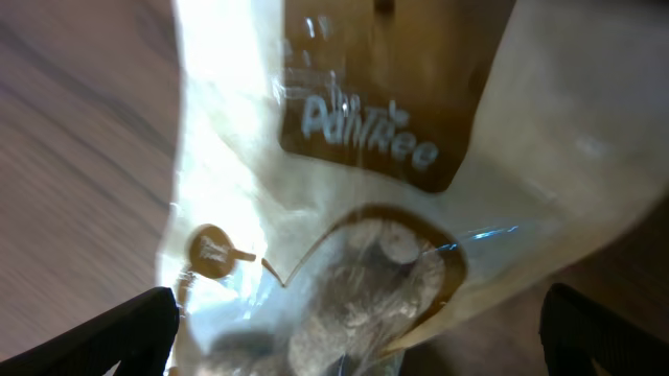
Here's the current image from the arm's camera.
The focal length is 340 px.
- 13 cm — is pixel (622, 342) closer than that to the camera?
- yes
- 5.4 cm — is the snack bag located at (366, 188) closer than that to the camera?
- no
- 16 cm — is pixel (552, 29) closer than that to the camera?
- yes
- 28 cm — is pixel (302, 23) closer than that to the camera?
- yes
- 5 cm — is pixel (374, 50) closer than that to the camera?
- no
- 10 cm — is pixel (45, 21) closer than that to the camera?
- no
